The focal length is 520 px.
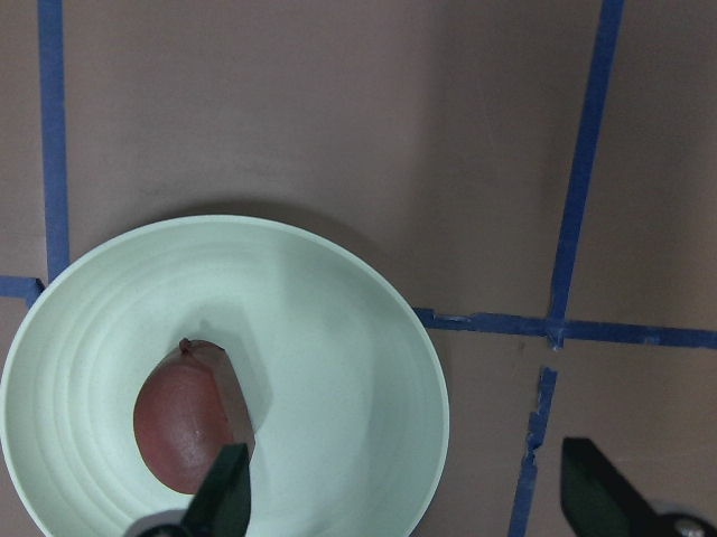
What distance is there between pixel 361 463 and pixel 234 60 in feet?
0.658

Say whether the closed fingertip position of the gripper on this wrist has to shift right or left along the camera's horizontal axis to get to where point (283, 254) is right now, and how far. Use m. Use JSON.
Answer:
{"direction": "left", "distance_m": 0.047}

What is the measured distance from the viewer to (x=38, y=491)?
0.781 feet

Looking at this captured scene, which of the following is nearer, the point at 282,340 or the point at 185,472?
the point at 185,472

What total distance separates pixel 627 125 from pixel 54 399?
0.968 ft

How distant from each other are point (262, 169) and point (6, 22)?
0.120 metres

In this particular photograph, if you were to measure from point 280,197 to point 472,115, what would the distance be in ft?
0.311

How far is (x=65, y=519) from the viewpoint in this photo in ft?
0.804

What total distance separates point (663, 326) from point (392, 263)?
144 millimetres

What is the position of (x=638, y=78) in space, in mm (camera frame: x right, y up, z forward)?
(126, 88, 237)

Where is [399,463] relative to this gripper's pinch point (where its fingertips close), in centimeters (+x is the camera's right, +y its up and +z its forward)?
(0.6, -3.8, 9.6)

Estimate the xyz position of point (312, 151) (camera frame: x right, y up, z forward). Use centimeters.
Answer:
(-2.2, 5.4, 23.5)

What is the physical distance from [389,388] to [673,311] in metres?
0.150

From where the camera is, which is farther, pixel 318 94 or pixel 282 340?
pixel 282 340

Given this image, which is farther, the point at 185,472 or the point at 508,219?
the point at 508,219

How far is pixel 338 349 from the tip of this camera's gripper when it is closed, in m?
0.096

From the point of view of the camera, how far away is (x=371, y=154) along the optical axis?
0.237 metres

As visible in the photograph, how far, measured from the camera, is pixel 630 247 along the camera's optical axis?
0.255 m

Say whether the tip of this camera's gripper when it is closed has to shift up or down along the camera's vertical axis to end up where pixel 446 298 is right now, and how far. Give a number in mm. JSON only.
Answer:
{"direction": "up", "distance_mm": 44}

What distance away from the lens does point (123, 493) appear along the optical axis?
0.259m

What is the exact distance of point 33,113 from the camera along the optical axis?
224 mm

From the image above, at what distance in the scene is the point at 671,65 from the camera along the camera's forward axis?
23.6 cm

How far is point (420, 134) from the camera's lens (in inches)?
9.30

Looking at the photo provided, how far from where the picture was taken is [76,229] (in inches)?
9.28

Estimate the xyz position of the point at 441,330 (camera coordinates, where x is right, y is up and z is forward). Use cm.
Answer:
(4.0, -3.0, 25.8)
